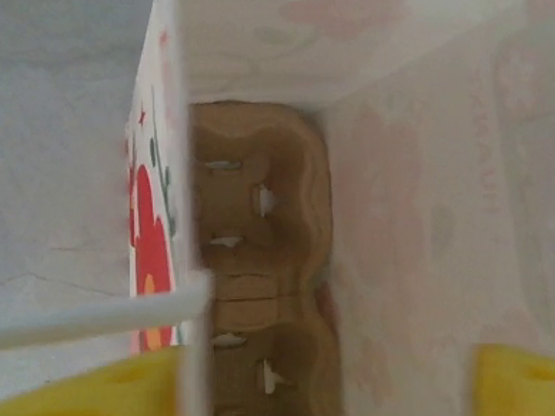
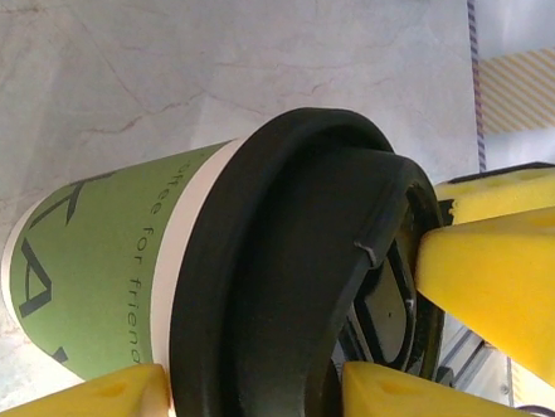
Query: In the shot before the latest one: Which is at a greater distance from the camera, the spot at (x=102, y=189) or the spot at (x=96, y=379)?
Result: spot at (x=102, y=189)
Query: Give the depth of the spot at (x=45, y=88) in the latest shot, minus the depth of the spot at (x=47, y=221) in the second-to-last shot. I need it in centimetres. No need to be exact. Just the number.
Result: -15
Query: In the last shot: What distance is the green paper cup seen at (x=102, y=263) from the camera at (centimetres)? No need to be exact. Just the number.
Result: 11
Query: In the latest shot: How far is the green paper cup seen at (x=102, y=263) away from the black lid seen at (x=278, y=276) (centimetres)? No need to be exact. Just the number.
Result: 5
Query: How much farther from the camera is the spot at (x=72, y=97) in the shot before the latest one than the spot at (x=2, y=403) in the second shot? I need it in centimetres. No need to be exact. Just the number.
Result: 17
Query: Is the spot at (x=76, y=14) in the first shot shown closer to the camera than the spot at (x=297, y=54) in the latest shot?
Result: Nope.
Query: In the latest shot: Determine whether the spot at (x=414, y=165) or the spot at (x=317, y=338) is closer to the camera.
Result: spot at (x=317, y=338)
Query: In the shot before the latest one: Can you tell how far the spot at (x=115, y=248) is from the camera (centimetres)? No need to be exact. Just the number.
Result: 33
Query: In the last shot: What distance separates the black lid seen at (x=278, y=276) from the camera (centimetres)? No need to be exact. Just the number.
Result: 8
